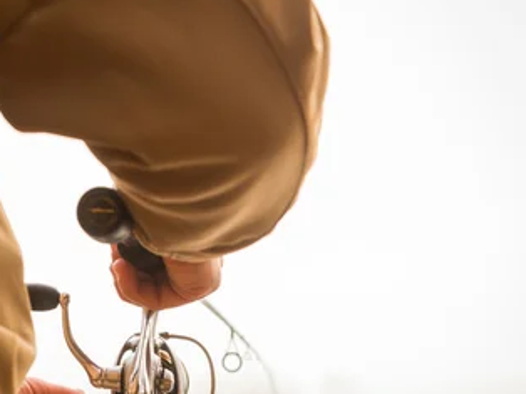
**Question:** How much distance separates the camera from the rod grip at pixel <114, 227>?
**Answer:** Its depth is about 106.2 cm.

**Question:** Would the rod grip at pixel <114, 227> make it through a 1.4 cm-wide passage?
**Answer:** No.

